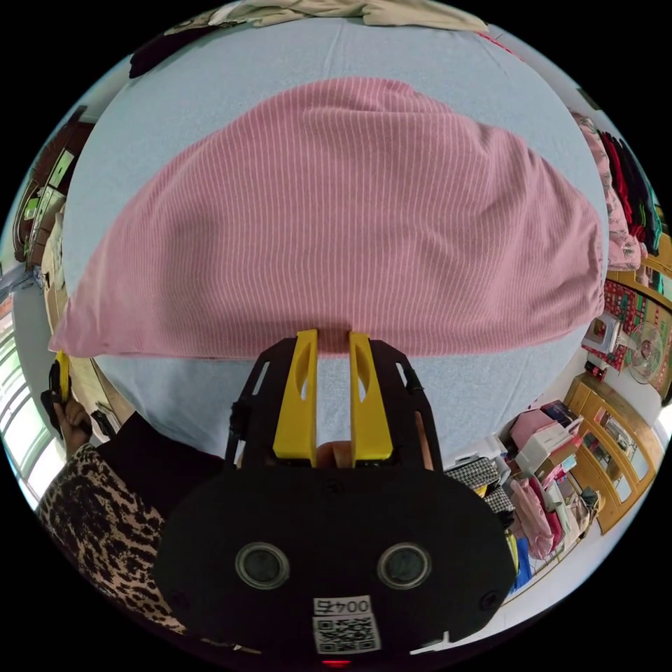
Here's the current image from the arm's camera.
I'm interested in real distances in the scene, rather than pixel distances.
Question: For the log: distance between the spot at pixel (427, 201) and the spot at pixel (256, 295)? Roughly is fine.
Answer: Approx. 7 inches.

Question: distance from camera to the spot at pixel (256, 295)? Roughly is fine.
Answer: Approx. 7 inches.

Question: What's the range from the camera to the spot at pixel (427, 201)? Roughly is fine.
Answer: Approx. 5 inches.

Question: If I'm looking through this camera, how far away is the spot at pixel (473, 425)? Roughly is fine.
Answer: Approx. 10 inches.

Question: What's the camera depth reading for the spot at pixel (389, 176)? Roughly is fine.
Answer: Approx. 5 inches.

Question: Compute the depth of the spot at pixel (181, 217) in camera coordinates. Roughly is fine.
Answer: Approx. 5 inches.

